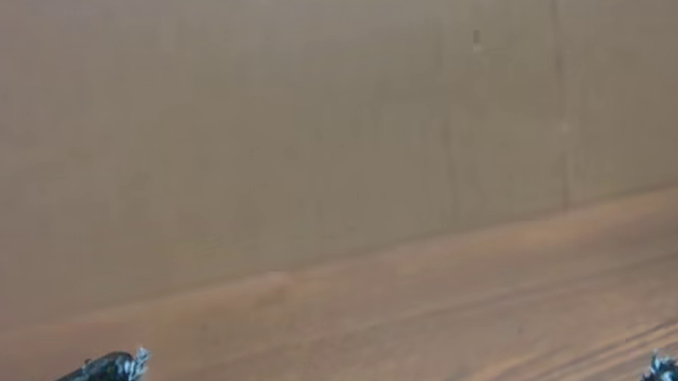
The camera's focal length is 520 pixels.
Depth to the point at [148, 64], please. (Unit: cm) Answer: Around 57.3cm
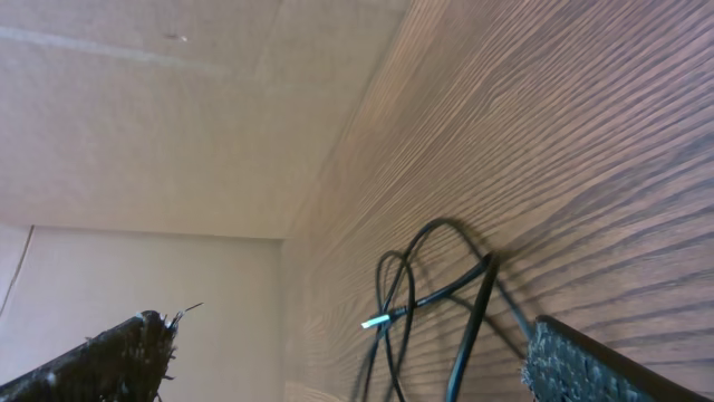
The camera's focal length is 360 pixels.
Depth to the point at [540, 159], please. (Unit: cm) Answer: Around 20.1cm
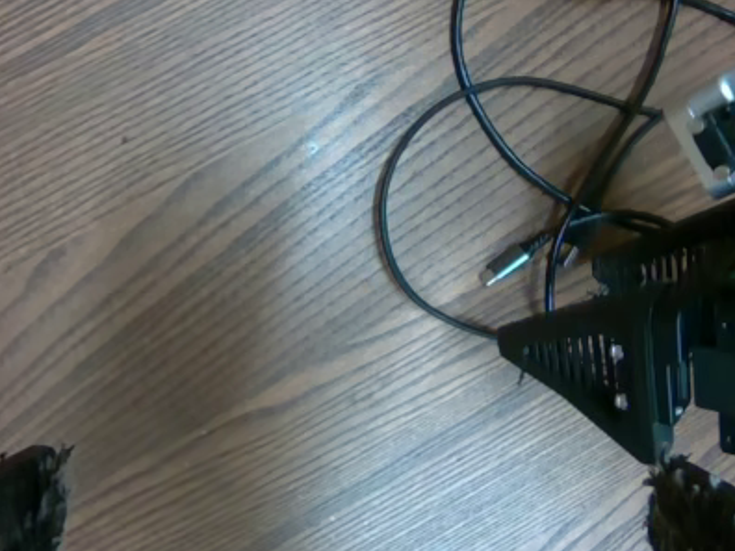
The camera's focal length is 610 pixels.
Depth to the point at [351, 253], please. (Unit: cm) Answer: Around 33.0cm
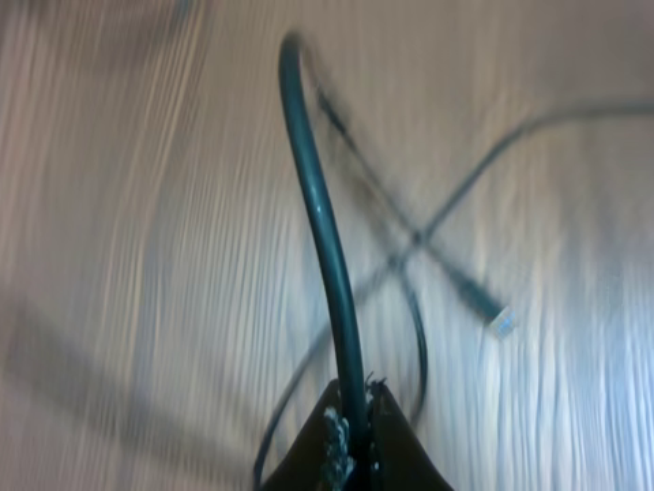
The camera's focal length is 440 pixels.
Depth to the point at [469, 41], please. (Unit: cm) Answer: Around 32.2cm
